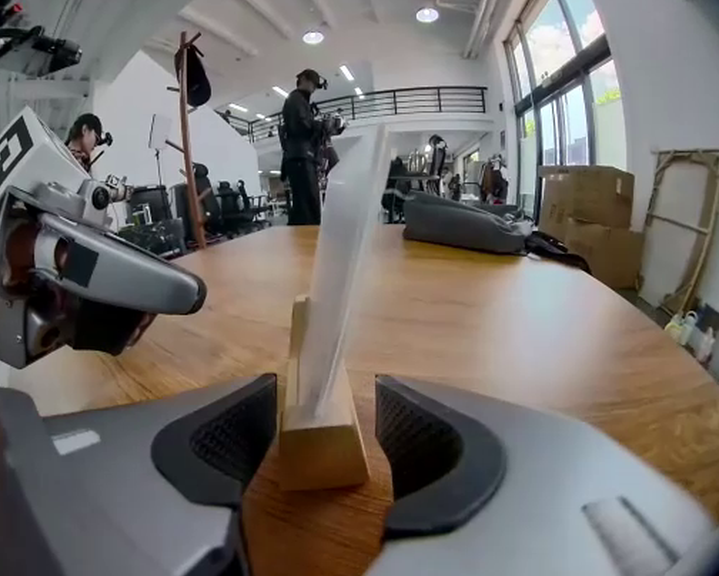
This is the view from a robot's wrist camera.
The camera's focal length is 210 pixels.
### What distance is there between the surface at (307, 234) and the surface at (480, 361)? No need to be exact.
646 mm

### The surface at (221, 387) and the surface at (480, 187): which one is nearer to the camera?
the surface at (221, 387)

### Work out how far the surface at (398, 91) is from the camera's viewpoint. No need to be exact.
4403 mm

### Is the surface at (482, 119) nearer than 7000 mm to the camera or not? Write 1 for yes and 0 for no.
1

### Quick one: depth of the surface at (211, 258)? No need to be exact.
471 mm

